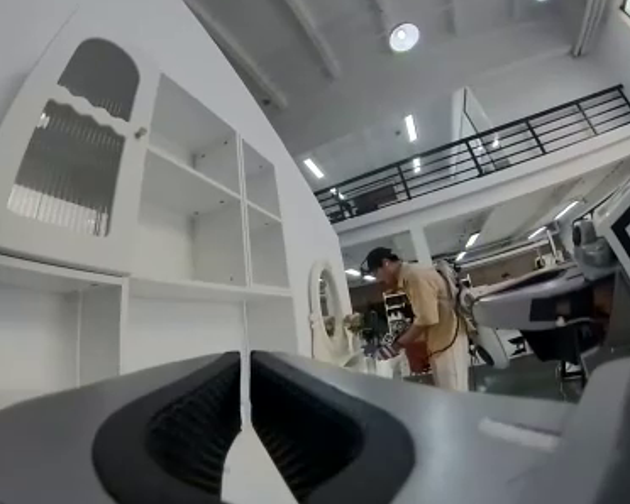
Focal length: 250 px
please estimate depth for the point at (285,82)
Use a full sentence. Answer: In camera coordinates, the point at (285,82) has a depth of 520.4 centimetres.
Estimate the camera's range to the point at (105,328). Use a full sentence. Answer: The point at (105,328) lies at roughly 38.3 centimetres from the camera.
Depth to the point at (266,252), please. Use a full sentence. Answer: The z-distance from the camera to the point at (266,252) is 109.0 centimetres.
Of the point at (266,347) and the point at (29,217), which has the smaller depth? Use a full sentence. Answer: Measured from the camera, the closer of the point at (266,347) and the point at (29,217) is the point at (29,217).
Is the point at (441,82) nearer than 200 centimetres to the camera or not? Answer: No.
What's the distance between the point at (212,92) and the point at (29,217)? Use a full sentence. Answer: A straight line from the point at (212,92) to the point at (29,217) would be 140.9 centimetres long.
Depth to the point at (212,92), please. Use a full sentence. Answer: The camera sees the point at (212,92) at a depth of 127.8 centimetres.
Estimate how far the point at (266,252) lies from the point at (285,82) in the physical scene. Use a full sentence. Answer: The point at (285,82) and the point at (266,252) sit about 571.5 centimetres from each other.
